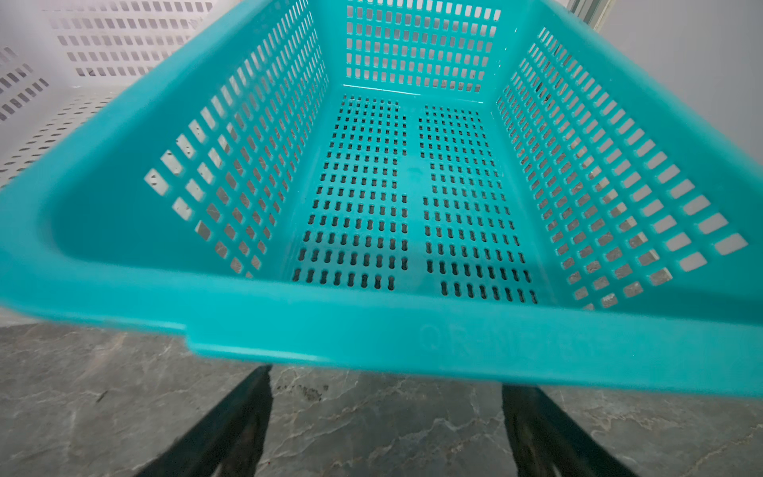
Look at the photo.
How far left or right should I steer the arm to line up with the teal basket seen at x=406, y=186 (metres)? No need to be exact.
Maybe 0.02 metres right.

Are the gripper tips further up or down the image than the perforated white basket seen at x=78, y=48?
In the image, the gripper tips appear further down.

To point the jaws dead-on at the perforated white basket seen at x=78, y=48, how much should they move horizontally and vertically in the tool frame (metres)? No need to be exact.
Move 0.33 metres left and 0.12 metres up.

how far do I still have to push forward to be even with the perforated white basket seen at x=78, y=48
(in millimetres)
Around 279 millimetres to go.

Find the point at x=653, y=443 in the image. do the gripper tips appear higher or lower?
In the image, the gripper tips appear higher than the point at x=653, y=443.

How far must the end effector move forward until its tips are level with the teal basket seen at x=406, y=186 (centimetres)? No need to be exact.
About 17 centimetres along the axis.

